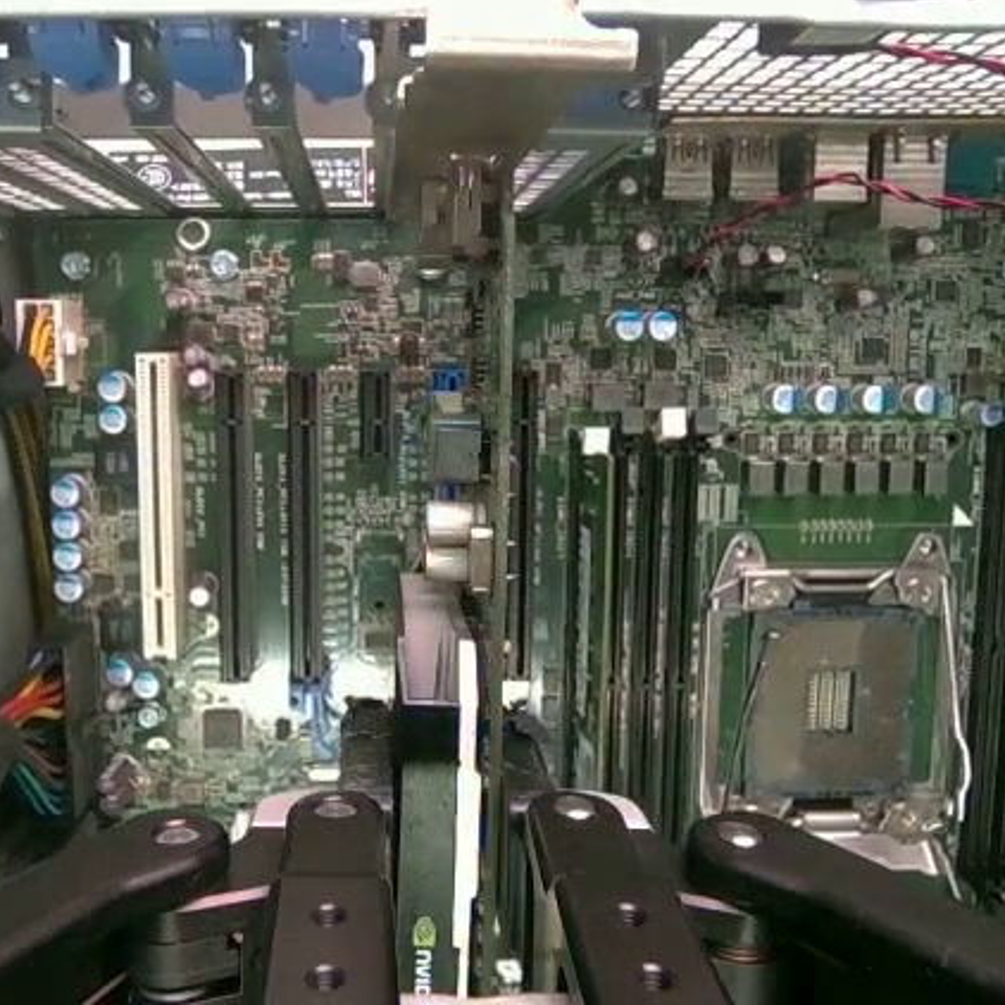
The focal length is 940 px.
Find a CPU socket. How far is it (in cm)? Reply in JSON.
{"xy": [827, 698], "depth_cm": 28.0}
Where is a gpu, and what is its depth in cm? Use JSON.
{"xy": [439, 744], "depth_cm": 12.7}
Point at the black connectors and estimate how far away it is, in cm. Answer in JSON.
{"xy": [306, 517], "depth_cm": 27.2}
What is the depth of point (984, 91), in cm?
20.4
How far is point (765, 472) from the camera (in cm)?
26.8
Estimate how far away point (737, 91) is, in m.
0.207
